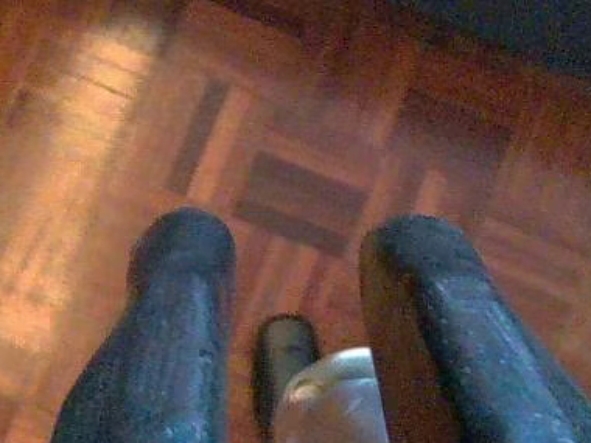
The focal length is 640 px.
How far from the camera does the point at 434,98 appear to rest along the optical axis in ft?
2.213

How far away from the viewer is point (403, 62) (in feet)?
2.202

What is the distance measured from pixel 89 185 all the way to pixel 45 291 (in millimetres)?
115

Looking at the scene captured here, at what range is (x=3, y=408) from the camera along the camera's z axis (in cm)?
61.0

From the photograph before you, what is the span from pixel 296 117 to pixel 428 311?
0.594m

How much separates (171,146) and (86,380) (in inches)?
23.28

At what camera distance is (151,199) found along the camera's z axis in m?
0.635

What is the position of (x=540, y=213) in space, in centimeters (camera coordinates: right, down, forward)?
(26.0, -0.8, 69.0)

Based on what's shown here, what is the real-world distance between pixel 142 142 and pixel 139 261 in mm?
571

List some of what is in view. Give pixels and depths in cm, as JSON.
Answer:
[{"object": "parquet floor", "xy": [64, 149], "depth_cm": 62.5}]

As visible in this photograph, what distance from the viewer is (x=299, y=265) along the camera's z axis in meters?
0.655

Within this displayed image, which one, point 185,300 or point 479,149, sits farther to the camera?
point 479,149

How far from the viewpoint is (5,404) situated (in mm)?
611

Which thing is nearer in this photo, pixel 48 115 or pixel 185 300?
pixel 185 300

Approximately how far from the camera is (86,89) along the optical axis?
631 millimetres

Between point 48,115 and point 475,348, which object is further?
point 48,115

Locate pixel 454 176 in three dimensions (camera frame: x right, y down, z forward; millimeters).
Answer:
(167, -47, 678)

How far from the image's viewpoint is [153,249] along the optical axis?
0.286 ft
